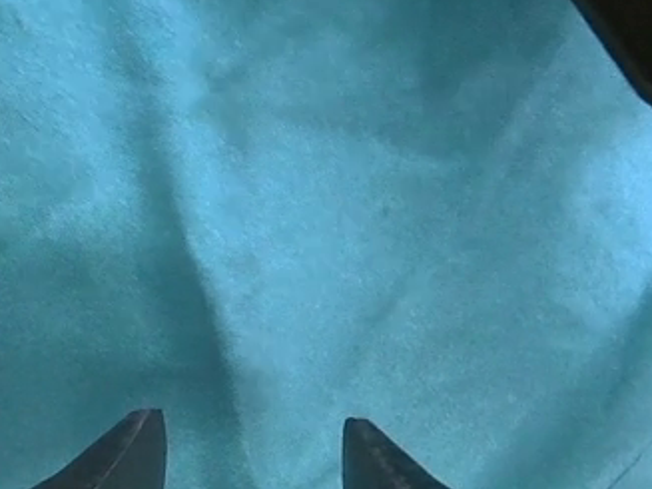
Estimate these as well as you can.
d(the spot at pixel (421,390), the spot at pixel (108,394)) (inches):
3.3
deeper of the spot at pixel (112,130) and the spot at pixel (212,412):
spot at pixel (212,412)
range to the spot at pixel (108,394) (inches):
6.3
nearer item, the spot at pixel (114,362) vs the spot at pixel (421,390):
spot at pixel (114,362)
Euclidean distance the spot at pixel (363,136) to the spot at pixel (112,130) (inches):
2.2
